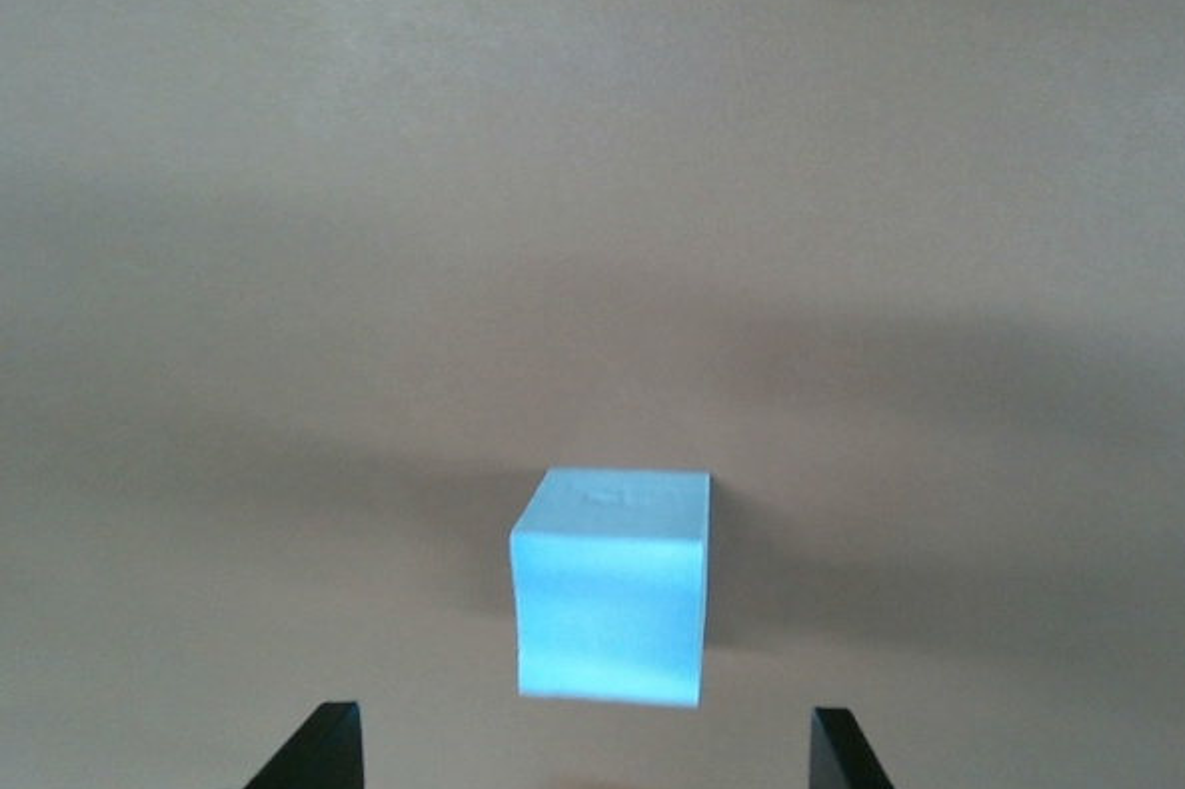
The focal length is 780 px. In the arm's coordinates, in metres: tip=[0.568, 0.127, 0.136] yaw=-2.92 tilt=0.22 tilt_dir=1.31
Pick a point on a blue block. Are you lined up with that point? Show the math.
Blue block: at (614, 588)
Where the gripper would land: (633, 558)
Gap right in the image ≈ -0.006 m
Gap up in the image ≈ -0.011 m
Image right, in the arm's axes = (cos(yaw), sin(yaw)) = (cos(-2.92), sin(-2.92)) = (-0.976, -0.220)
Image up, in the arm's axes = (-sin(yaw), cos(yaw)) = (0.220, -0.976)
Move = gap right * image right + gap up * image up = -0.006 * (-0.976, -0.220) + (-0.011) * (0.220, -0.976) = (0.003, 0.012) m
New position = tip + move = (0.568, 0.127) + (0.003, 0.012) = (0.571, 0.139) m
Length of the move = sqrt(0.003^2 + 0.012^2) = 0.012 m
Lined up (within 0.02 m)? 0.012 < 0.02, so yes
